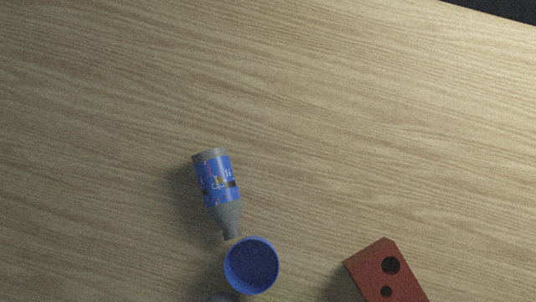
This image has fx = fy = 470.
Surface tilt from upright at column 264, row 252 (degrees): 90°
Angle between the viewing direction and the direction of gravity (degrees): 4°
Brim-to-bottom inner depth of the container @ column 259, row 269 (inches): 2.5 in
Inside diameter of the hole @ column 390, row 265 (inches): 1.2 in
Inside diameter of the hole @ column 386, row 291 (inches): 0.7 in
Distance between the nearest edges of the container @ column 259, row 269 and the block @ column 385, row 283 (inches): 4.2 in
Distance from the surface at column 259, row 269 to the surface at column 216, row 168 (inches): 7.4 in
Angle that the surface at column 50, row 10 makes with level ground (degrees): 0°
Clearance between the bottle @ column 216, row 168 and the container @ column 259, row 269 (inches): 0.2 in
